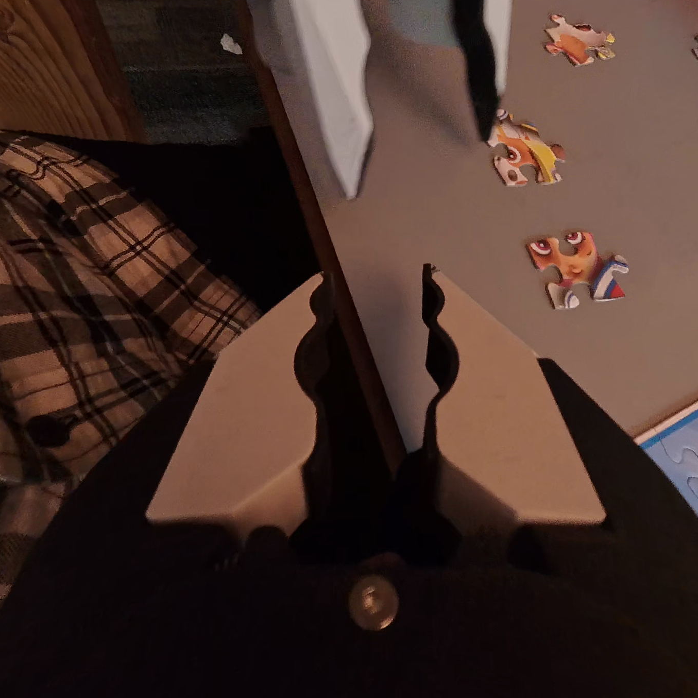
[request] Camera distance of the checked shirt at pixel (17, 274)?
[reply] approx. 15.4 cm
[request] Point (594, 464) is it farther from camera than point (171, 41)?
[reply] no
[request] Depth to point (183, 319), please.
[reply] approx. 26.6 cm
[request] How far into the scene is point (236, 220), counting from the camera?
[reply] approx. 30.0 cm
